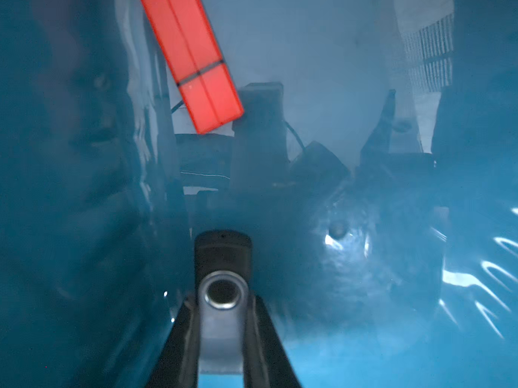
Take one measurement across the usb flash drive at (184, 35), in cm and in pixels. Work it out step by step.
Real size ≈ 1.6 cm
Edges: (160, 45), (210, 25)
Apparent size = √((210 - 160)² + (45 - 25)²) = 54 px
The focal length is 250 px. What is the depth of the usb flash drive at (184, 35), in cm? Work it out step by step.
Distance from the camera = focal length · real size / apparent size = 250 · 1.6 / 54 = 7.4 cm
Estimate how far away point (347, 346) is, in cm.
9.8
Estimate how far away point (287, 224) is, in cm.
9.1
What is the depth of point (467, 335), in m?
0.090
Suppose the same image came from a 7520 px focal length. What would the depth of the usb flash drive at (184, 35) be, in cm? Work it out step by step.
Distance from the camera = focal length · real size / apparent size = 7520 · 1.6 / 54 = 222.8 cm
